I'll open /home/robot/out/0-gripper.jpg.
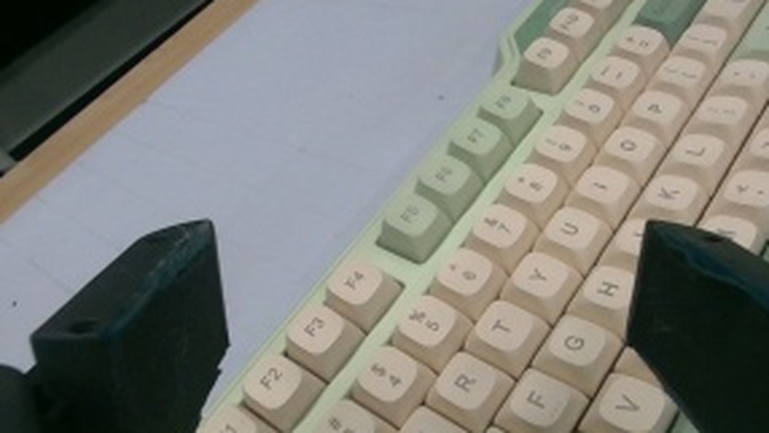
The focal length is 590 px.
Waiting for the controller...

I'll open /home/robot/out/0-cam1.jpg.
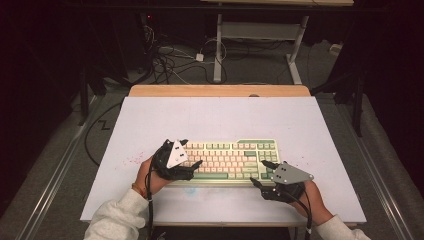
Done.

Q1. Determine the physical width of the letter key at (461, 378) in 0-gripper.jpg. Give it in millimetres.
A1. 17 mm

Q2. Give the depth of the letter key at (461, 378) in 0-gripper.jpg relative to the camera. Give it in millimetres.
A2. 154 mm

